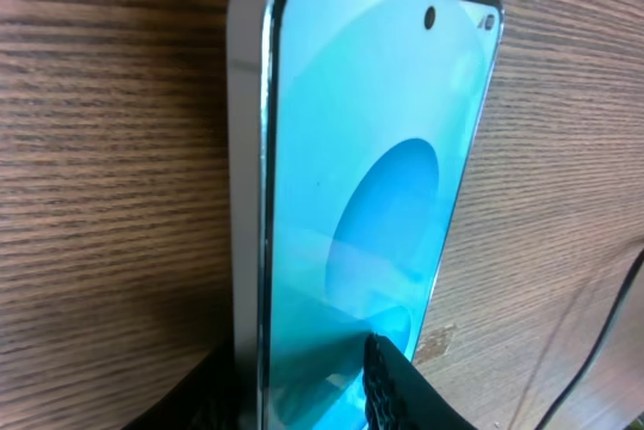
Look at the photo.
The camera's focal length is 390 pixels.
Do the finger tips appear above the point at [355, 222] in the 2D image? No.
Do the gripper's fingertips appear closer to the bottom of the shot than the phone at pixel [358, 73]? Yes.
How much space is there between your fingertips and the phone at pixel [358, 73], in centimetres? 6.5 centimetres.
